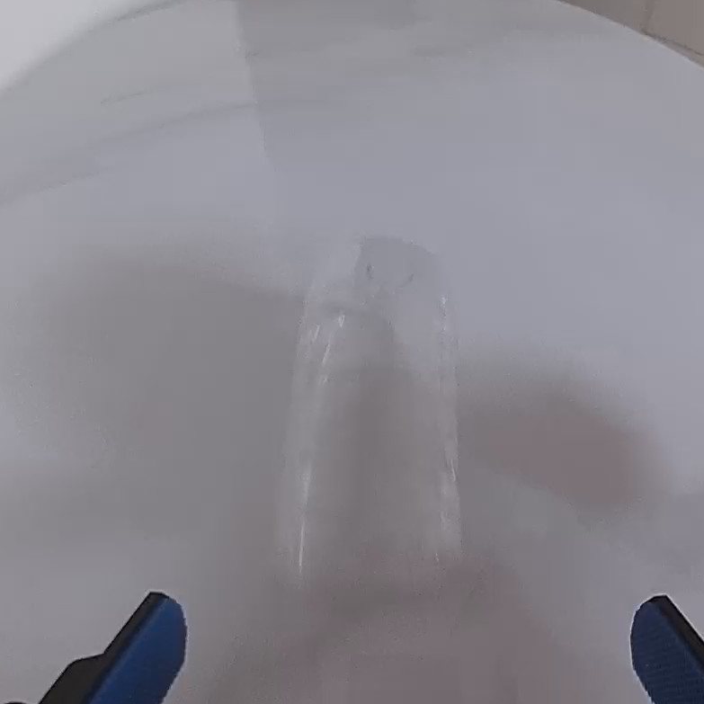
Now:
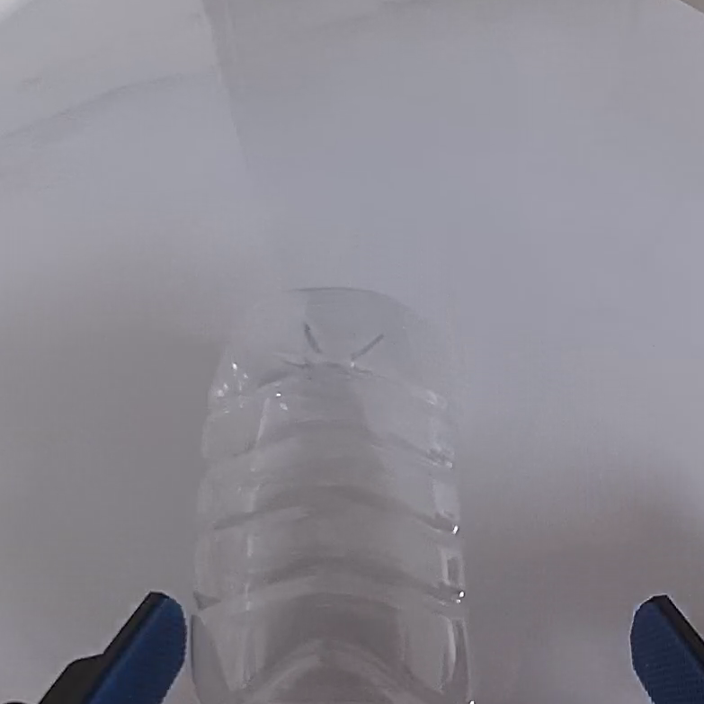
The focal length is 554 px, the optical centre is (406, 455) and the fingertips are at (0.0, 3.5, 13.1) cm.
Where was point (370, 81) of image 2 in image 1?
[395, 110]
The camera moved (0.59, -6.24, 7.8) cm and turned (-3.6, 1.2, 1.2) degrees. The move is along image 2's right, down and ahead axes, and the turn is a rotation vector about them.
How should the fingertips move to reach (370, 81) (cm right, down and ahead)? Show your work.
Match in image 1: (395, 110)
Lens distortion: too large to triangulate
Depth ≈ 23.6 cm
Right of the camera ≈ -1.8 cm
Down from the camera ≈ -19.1 cm
Offset = (right, down, depth) - fingertips = (-1.8, -19.1, 23.6) - (0.0, 3.5, 13.1) = (-1.8, -22.6, 10.5) cm
Between the fingers? no
